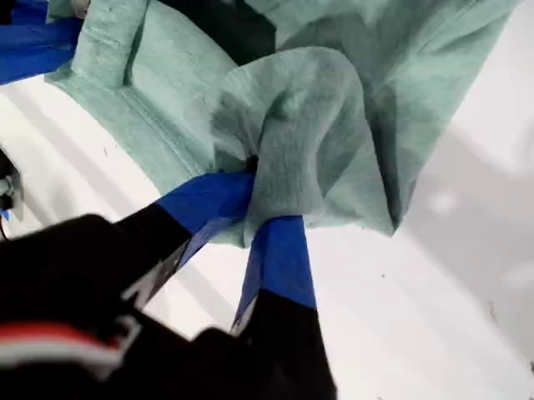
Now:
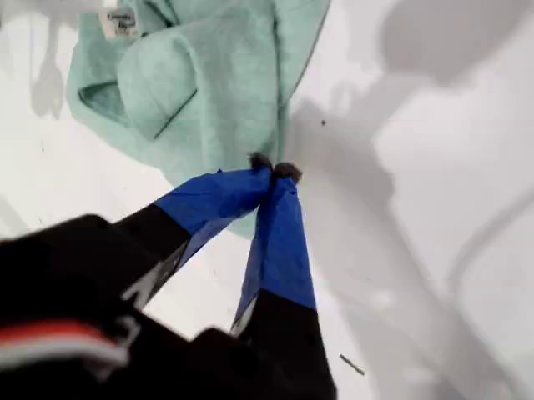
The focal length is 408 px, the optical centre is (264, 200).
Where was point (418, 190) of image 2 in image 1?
out of view
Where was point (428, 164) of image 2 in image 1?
out of view
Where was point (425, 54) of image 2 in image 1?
out of view
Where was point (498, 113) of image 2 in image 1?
out of view
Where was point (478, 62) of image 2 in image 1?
out of view
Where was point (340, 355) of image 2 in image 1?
out of view
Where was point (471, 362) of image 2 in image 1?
out of view
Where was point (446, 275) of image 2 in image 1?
out of view
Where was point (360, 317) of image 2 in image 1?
out of view
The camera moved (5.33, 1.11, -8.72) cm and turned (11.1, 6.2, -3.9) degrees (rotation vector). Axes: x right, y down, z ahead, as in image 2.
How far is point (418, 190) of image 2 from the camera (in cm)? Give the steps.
Same point in image 1: out of view, so can't triangulate
Estimated depth ≈ 19.7 cm
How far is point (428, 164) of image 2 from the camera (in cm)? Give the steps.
Same point in image 1: out of view, so can't triangulate
Estimated depth ≈ 19.1 cm
